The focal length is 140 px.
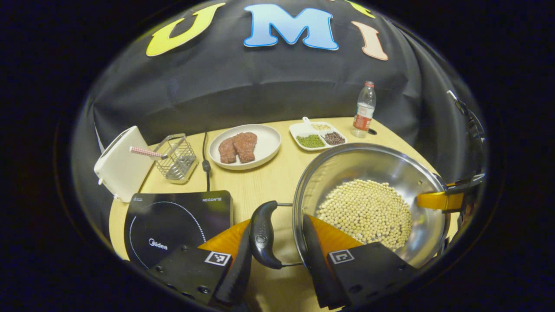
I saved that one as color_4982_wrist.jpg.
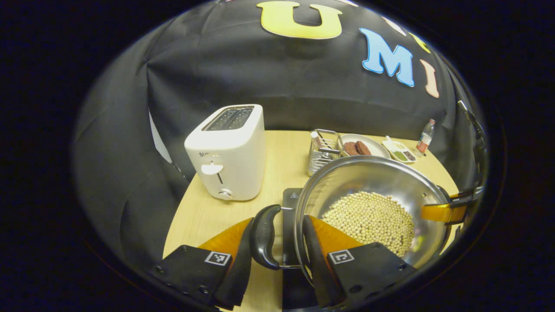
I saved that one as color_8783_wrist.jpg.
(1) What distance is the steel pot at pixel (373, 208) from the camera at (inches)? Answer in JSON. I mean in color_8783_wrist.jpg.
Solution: {"result_in": 7.7}
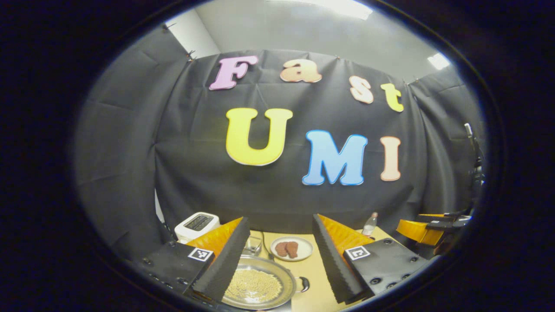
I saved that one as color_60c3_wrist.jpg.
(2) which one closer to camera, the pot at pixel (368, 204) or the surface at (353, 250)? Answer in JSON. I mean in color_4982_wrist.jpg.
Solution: {"result": "surface at (353, 250)"}
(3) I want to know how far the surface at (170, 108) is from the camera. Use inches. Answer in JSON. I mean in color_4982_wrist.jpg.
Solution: {"result_in": 15.9}
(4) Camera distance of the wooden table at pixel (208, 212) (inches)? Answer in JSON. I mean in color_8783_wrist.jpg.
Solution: {"result_in": 11.0}
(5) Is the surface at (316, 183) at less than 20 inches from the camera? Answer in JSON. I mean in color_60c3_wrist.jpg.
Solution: {"result": false}
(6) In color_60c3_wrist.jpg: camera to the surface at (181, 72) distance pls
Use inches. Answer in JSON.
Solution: {"result_in": 25.8}
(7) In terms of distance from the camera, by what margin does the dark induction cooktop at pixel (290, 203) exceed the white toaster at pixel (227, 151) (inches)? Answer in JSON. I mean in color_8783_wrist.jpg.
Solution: {"result_in": 1.6}
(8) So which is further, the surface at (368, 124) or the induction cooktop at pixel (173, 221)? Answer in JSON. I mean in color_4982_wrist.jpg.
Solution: {"result": "surface at (368, 124)"}
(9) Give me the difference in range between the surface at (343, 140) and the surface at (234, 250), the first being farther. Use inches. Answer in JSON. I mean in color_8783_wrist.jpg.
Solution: {"result_in": 16.6}
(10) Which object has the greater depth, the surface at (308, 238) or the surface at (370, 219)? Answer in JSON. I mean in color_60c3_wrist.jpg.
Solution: {"result": "surface at (308, 238)"}
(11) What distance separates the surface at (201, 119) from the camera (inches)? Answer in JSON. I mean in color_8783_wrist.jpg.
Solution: {"result_in": 20.8}
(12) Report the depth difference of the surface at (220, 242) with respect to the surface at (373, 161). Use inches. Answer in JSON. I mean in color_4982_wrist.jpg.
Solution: {"result_in": -5.4}
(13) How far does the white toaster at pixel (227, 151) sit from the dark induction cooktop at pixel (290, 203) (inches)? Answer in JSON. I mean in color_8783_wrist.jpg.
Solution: {"result_in": 6.2}
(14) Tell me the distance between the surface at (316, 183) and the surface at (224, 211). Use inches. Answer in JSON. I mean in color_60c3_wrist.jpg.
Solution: {"result_in": 22.2}
